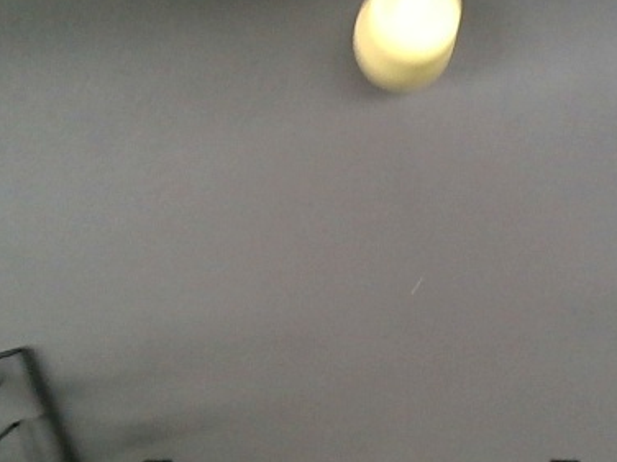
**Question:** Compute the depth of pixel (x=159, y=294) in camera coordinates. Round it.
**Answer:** Approximately 52 centimetres

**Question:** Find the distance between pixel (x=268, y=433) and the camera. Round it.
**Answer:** Approximately 53 centimetres

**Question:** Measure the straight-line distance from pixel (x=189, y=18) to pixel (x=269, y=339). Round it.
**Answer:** Approximately 25 centimetres

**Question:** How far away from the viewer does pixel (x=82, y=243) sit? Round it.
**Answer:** Approximately 52 centimetres

